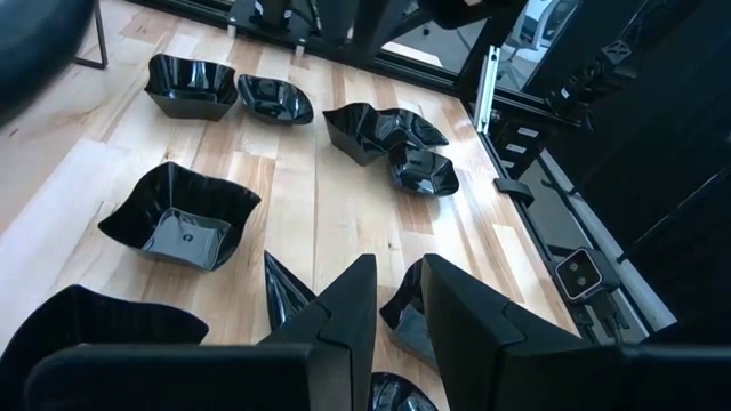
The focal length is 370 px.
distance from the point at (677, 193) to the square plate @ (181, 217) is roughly 222.9 cm
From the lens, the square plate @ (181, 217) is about 31.2 cm away.
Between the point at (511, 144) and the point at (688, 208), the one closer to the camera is the point at (511, 144).
